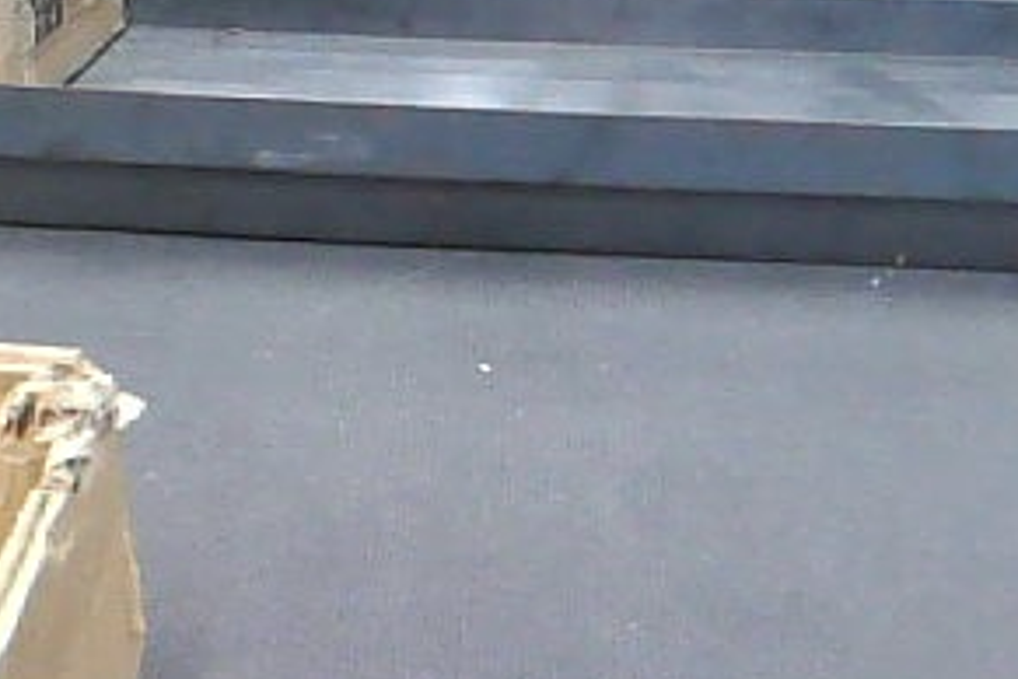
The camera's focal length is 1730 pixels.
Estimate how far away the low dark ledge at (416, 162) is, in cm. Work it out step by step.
Actual size: about 7.2 cm
Edges: (413, 248), (418, 111)
Apparent size = sqrt((418 - 413)^2 + (248 - 111)^2) = 137 px
Distance from the camera = focal length * actual size / apparent size = 1730 * 7.2 / 137 = 90.9 cm
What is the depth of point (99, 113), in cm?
87.6
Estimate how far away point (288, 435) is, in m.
0.765
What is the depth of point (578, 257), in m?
0.905
